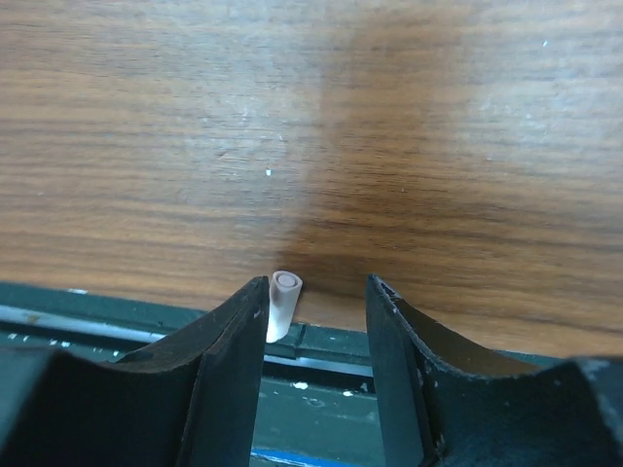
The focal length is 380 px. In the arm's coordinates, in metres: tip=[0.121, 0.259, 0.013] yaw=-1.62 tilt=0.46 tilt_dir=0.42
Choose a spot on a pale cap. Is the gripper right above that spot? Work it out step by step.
Pale cap: pixel (284, 301)
Where the gripper would land: (319, 277)
Gap right in the image ≈ -0.013 m
Gap up in the image ≈ -0.010 m
Image right, in the arm's axes = (cos(yaw), sin(yaw)) = (cos(-1.62), sin(-1.62)) = (-0.049, -0.999)
Image up, in the arm's axes = (-sin(yaw), cos(yaw)) = (0.999, -0.049)
Move = gap right × image right + gap up × image up = -0.013 × (-0.049, -0.999) + (-0.010) × (0.999, -0.049) = (-0.009, 0.013) m
New position = tip + move = (0.121, 0.259) + (-0.009, 0.013) = (0.112, 0.272) m
Distance to move = √((-0.009)² + 0.013²) = 0.016 m
Lined up (within 0.02 m)? 0.016 < 0.02, so yes
